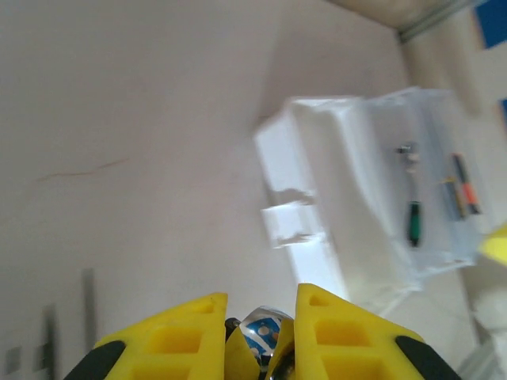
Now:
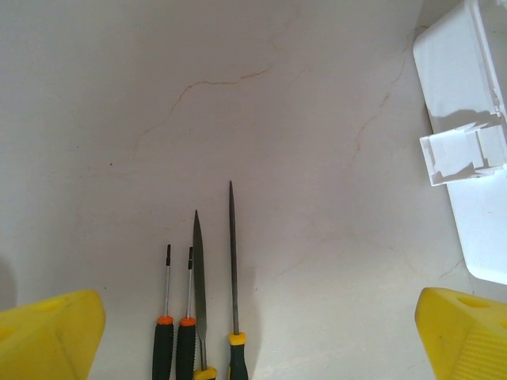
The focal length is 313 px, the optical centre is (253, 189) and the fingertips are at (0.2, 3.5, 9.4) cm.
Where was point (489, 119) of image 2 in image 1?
[308, 198]
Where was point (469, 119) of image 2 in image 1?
[295, 196]
